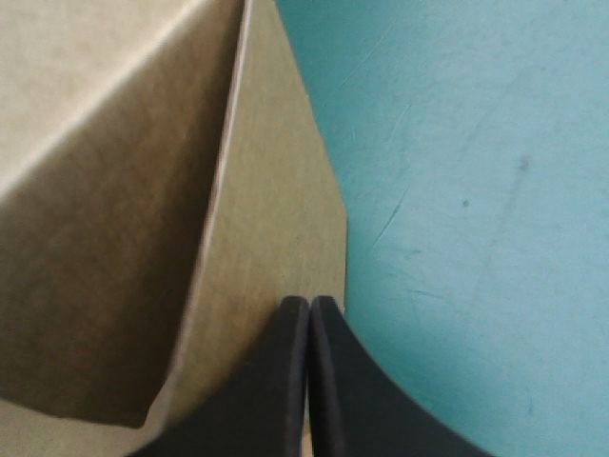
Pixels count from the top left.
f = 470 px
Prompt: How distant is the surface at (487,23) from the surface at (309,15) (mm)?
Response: 110 mm

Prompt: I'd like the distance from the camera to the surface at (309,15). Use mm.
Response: 310 mm

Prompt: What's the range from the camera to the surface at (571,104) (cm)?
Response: 25.7 cm

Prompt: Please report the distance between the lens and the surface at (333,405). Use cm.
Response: 7.3 cm

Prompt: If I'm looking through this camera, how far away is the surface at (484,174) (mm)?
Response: 258 mm

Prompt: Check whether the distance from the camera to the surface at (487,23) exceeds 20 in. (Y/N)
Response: N

